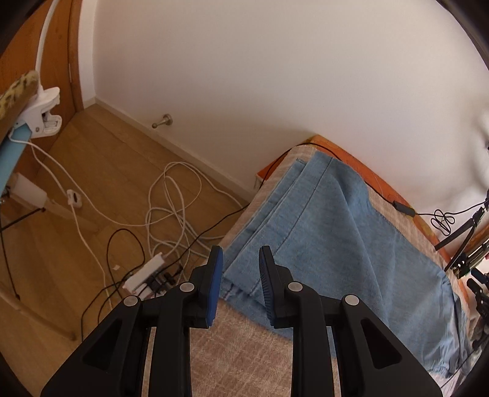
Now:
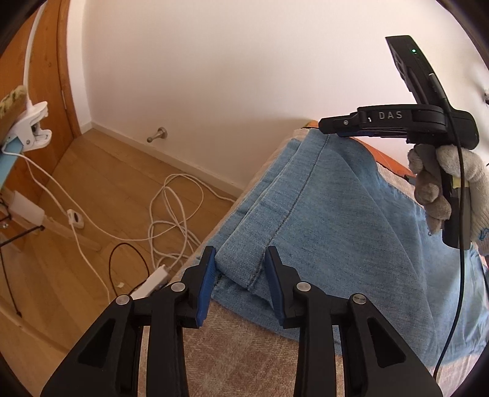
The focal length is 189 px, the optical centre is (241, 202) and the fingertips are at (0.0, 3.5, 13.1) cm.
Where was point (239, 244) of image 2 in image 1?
[246, 260]
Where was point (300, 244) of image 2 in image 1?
[293, 262]
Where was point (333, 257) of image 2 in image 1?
[317, 275]
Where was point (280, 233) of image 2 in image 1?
[279, 252]
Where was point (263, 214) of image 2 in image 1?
[268, 235]
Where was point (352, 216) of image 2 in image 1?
[338, 242]
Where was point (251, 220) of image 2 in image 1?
[258, 240]
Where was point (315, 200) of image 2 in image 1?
[310, 225]
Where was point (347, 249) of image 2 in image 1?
[329, 269]
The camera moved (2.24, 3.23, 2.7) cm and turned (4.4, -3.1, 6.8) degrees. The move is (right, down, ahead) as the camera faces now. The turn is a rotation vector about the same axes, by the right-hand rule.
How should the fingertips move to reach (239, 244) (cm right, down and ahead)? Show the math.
Same point in image 1: (246, 260)
Lens distortion: small
Without the rotation = (246, 260) rotated by (-4.4, 3.1, -6.8) degrees = (264, 275)
Shift in y = 275 − 244 = 31 px
Pixels from centre = 275 − 202 = 73 px
Depth = (focal length × move down − pixels from centre × move ahead) ÷ shift = (189 × 3.23 − 73 × 2.7) ÷ 31 = (610.47 − 197.1) ÷ 31 = 413.37 ÷ 31 = 13.3 cm
Right of the camera = (x − centre x) × depth ÷ focal length = (239 − 241) × 13.3 ÷ 189 = -0.1 cm
Down from the camera = (y − centre y) × depth ÷ focal length = (244 − 202) × 13.3 ÷ 189 = 3.0 cm
From the fingertips = (right, down, depth) − fingertips = (-0.1, 3.0, 13.3) − (0.0, 3.5, 13.1) = (-0.1, -0.5, 0.2) cm
If I closed now, would that point be between the fingertips? yes
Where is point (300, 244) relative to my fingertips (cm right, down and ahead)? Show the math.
Same point in image 1: (293, 262)
Lens distortion: too large to triangulate
Depth ≈ 13.6 cm
Right of the camera ≈ 4.5 cm
Down from the camera ≈ 3.2 cm
From the fingertips = (right, down, depth) − fingertips = (4.5, 3.2, 13.6) − (0.0, 3.5, 13.1) = (4.5, -0.3, 0.5) cm
If I closed now, would that point be between the fingertips? maybe
